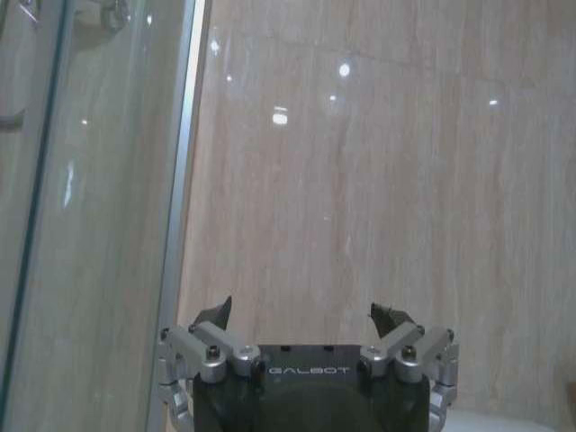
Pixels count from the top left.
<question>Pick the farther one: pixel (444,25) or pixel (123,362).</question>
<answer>Pixel (444,25)</answer>
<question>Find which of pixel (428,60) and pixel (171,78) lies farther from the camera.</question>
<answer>Pixel (428,60)</answer>
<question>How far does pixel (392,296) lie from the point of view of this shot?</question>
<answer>About 674 mm</answer>
